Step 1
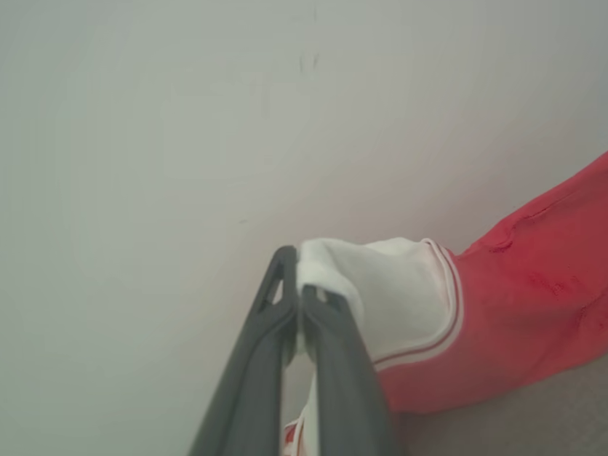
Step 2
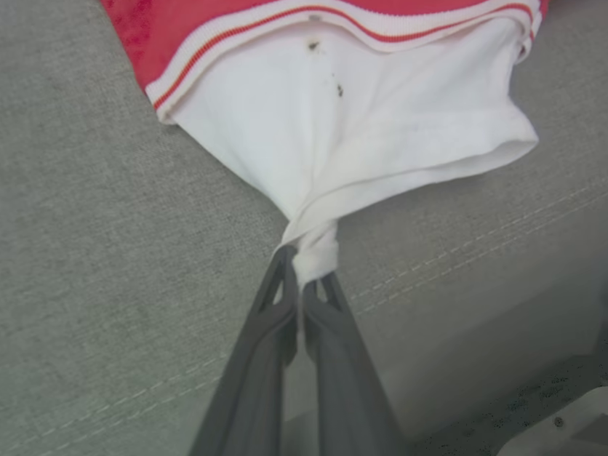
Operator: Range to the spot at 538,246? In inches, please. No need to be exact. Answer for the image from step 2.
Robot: The camera is 7 inches from the spot at 538,246.
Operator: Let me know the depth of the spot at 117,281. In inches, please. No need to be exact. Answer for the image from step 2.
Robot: Looks like 5 inches.
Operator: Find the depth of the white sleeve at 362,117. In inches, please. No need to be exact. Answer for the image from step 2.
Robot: Estimated at 5 inches.
